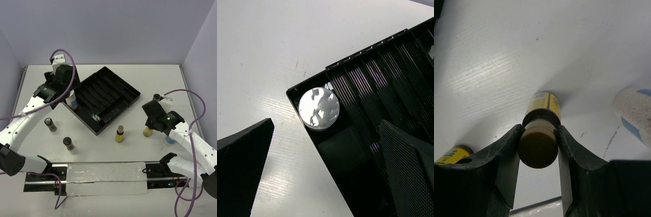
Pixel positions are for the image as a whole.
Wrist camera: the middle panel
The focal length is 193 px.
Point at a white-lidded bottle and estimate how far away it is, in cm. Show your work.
Location: (318, 107)
Edges: (304, 123), (333, 93)
Span in pixels = sqrt((333 - 304)^2 + (123 - 93)^2) = 42 px
Actual span: about 5.7 cm
Depth = focal length * actual span / span in pixels = 193 * 5.7 / 42 = 26.2 cm
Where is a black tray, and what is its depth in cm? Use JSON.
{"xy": [407, 79], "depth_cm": 43.7}
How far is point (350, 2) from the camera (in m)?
0.476
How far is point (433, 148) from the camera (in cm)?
9.1
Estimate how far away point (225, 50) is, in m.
0.431
